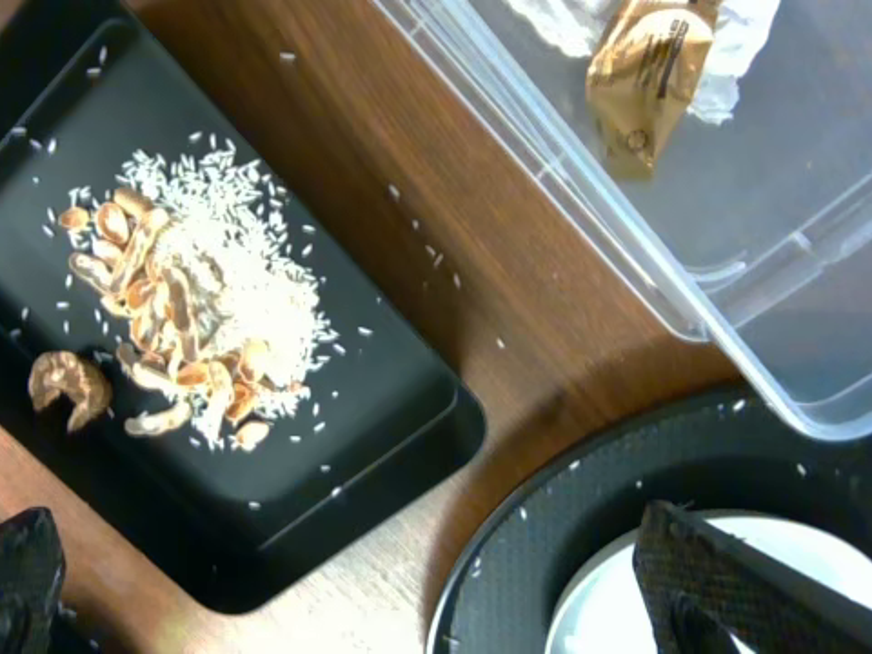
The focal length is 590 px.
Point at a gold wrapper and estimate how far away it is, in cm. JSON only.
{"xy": [645, 71], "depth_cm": 22.8}
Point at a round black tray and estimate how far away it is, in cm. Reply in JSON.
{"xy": [705, 455], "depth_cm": 30.8}
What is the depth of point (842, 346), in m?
0.29
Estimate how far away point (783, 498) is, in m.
0.31
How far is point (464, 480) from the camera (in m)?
0.33
